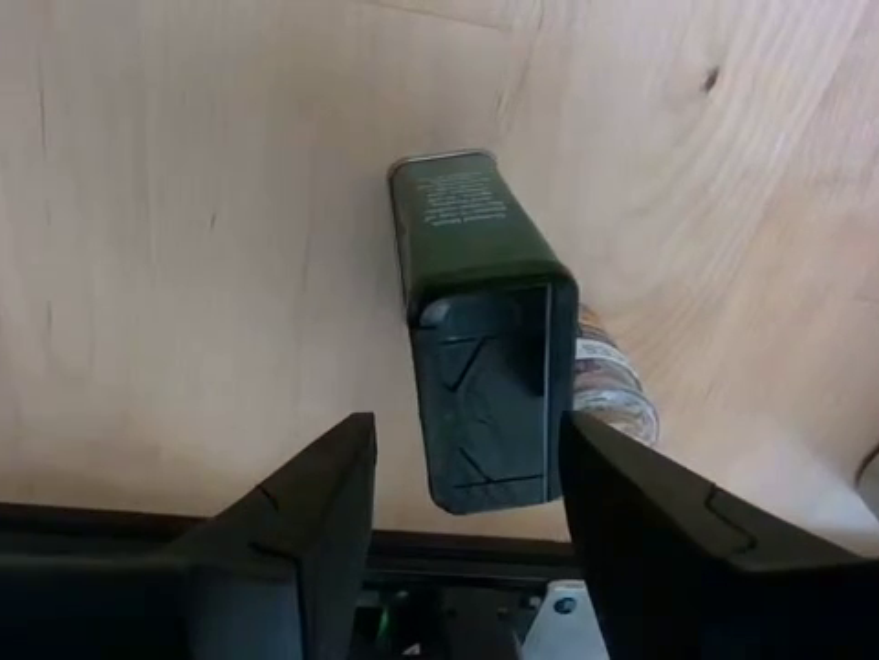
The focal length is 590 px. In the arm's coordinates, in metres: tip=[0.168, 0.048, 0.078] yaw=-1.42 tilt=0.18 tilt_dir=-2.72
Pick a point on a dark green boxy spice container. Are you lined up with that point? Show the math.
Dark green boxy spice container: pixel (486, 349)
Going straight down, the gripper lands at: (465, 416)
Error right in the image ~ 0.003 m
Error up in the image ~ 0.015 m
Image right, in the arm's axes = (cos(yaw), sin(yaw)) = (cos(-1.42), sin(-1.42)) = (0.150, -0.989)
Image up, in the arm's axes = (-sin(yaw), cos(yaw)) = (0.989, 0.150)
Move = error right * image right + error up * image up = 0.003 * (0.150, -0.989) + 0.015 * (0.989, 0.150) = (0.015, -0.001) m
Goal = tip + move = (0.168, 0.048) + (0.015, -0.001) = (0.183, 0.047) m
Distance to move = sqrt(0.015**2 + (-0.001)**2) = 0.015 m
Lined up (within 0.02 m)? 0.015 < 0.02, so yes
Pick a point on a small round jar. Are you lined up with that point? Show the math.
Small round jar: pixel (623, 389)
Going straight down, the gripper lands at: (465, 416)
Error right in the image ~ 0.048 m
Error up in the image ~ -0.022 m (measured in the arm's xy plane; from this camera angle, the point appears above the landing spot)
Image right, in the arm's axes = (cos(yaw), sin(yaw)) = (cos(-1.42), sin(-1.42)) = (0.150, -0.989)
Image up, in the arm's axes = (-sin(yaw), cos(yaw)) = (0.989, 0.150)
Move = error right * image right + error up * image up = 0.048 * (0.150, -0.989) + (-0.022) * (0.989, 0.150) = (-0.015, -0.051) m
Goal = tip + move = (0.168, 0.048) + (-0.015, -0.051) = (0.153, -0.003) m
Distance to move = sqrt((-0.015)**2 + (-0.051)**2) = 0.053 m
Lined up (within 0.02 m)? 0.053 >= 0.02, so no
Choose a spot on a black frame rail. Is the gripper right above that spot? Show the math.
Black frame rail: pixel (99, 534)
Going straight down, the gripper lands at: (465, 416)
Error right in the image ~ -0.129 m
Error up in the image ~ -0.113 m
Image right, in the arm's axes = (cos(yaw), sin(yaw)) = (cos(-1.42), sin(-1.42)) = (0.150, -0.989)
Image up, in the arm's axes = (-sin(yaw), cos(yaw)) = (0.989, 0.150)
Move = error right * image right + error up * image up = -0.129 * (0.150, -0.989) + (-0.113) * (0.989, 0.150) = (-0.131, 0.111) m
Goal = tip + move = (0.168, 0.048) + (-0.131, 0.111) = (0.037, 0.159) m
Distance to move = sqrt((-0.131)**2 + 0.111**2) = 0.172 m
Lined up (within 0.02 m)? 0.172 >= 0.02, so no
